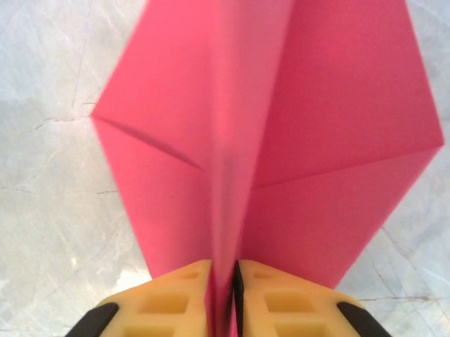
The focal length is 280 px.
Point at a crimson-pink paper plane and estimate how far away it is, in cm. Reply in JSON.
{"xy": [281, 126], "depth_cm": 8.8}
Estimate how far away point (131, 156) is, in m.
0.096
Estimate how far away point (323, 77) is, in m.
0.085
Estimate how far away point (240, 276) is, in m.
0.075
